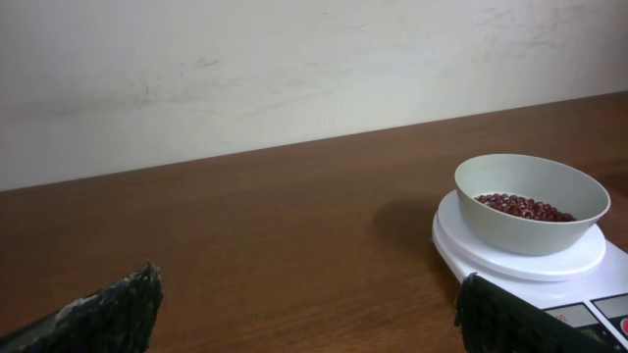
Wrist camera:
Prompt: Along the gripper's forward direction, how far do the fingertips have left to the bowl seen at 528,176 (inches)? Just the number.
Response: 9.0

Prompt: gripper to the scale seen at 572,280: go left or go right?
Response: right

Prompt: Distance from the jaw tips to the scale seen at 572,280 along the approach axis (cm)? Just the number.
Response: 13.1

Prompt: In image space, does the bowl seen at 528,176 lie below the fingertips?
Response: no

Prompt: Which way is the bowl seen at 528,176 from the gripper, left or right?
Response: right

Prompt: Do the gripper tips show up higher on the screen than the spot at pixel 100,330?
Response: yes

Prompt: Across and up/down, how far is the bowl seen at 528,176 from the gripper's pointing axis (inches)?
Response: right: 8.9 and down: 2.9

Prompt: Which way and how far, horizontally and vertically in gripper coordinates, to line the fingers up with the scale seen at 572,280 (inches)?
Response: right: 8.6 and down: 4.9

